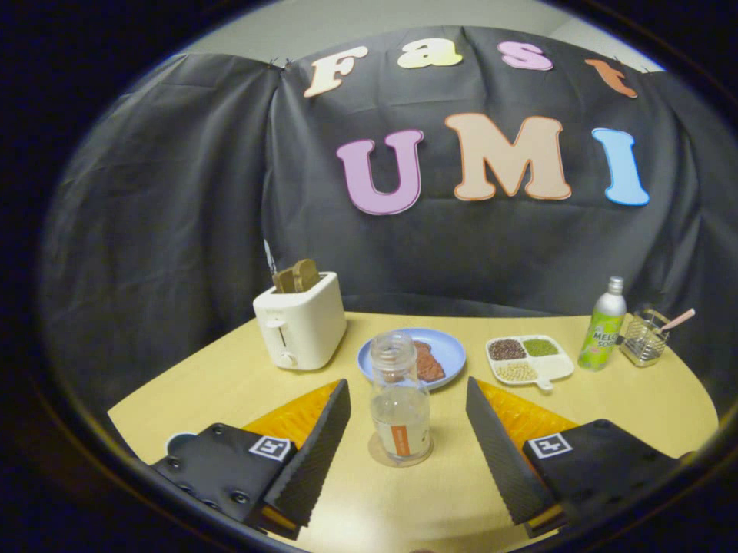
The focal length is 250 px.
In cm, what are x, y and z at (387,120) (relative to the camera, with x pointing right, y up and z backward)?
(3.2, 58.1, -66.4)

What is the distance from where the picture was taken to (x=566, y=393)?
25.9 centimetres

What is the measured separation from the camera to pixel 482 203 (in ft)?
2.057

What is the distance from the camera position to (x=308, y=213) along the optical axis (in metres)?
0.915

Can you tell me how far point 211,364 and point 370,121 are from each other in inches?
36.39

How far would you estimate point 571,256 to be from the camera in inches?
21.09

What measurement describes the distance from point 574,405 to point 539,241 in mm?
517

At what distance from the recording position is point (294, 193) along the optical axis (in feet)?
3.004

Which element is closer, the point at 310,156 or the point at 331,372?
the point at 331,372

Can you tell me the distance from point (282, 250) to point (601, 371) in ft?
3.692

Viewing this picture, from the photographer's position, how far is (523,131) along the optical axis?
1.610 feet

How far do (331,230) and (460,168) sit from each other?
1.632 ft

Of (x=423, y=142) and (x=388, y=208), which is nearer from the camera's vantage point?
(x=423, y=142)

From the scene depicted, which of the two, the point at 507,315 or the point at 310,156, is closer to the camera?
the point at 507,315

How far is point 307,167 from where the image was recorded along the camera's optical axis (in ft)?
2.819

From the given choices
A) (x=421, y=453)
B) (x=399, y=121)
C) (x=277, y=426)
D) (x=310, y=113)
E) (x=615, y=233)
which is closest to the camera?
(x=277, y=426)

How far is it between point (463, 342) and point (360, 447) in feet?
1.064

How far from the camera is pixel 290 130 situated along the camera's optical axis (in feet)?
2.771

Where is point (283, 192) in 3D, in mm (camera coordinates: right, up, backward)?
(-354, 382, -918)

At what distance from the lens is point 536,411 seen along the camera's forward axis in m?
0.081

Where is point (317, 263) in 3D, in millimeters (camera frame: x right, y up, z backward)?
(-201, 60, -967)

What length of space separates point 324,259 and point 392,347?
79.6cm

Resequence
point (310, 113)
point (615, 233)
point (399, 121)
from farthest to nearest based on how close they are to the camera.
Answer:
point (310, 113)
point (399, 121)
point (615, 233)
